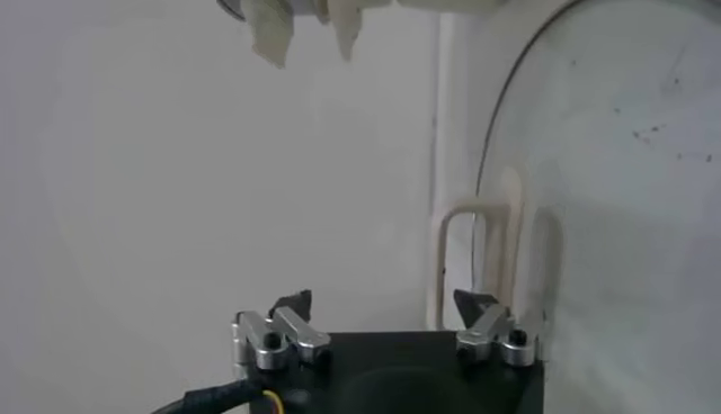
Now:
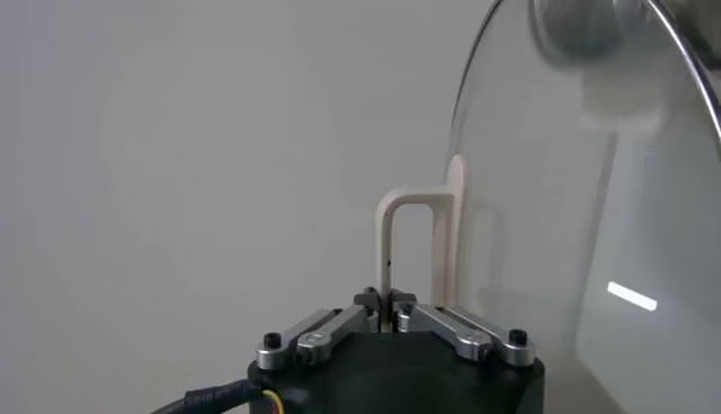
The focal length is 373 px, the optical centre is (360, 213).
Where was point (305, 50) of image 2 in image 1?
[159, 56]
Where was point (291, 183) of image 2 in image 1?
[156, 177]
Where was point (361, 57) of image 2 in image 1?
[208, 61]
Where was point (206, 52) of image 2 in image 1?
[72, 61]
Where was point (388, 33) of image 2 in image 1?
[229, 39]
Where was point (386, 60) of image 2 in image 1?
[230, 62]
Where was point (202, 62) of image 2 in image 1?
[68, 70]
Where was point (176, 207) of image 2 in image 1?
[51, 204]
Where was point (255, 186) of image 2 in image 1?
[123, 180]
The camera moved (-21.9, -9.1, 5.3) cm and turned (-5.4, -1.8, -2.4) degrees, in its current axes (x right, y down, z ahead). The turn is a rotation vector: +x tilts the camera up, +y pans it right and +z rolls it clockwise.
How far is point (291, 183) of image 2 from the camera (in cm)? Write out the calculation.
Match in image 1: (156, 177)
Lens distortion: small
With the camera's turn undone = (156, 177) rotated by (5.4, 1.8, 2.4) degrees = (171, 134)
Parallax in x = 171 − 291 = -120 px
Pixels from centre = 171 − 360 = -189 px
Depth = (focal length × move right − pixels from centre × move ahead) ÷ parallax = (373 × (-21.9) − (-189) × 5.3) ÷ (-120) = (-8168.7 − (-1001.7)) ÷ (-120) = -7167 ÷ (-120) = 59.7 cm
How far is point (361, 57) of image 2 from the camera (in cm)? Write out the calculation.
Match in image 1: (208, 61)
Lens distortion: small
With the camera's turn undone = (208, 61) rotated by (5.4, 1.8, 2.4) degrees = (222, 14)
Parallax in x = 222 − 361 = -139 px
Pixels from centre = 222 − 360 = -138 px
Depth = (focal length × move right − pixels from centre × move ahead) ÷ parallax = (373 × (-21.9) − (-138) × 5.3) ÷ (-139) = (-8168.7 − (-731.4)) ÷ (-139) = -7437.3 ÷ (-139) = 53.5 cm
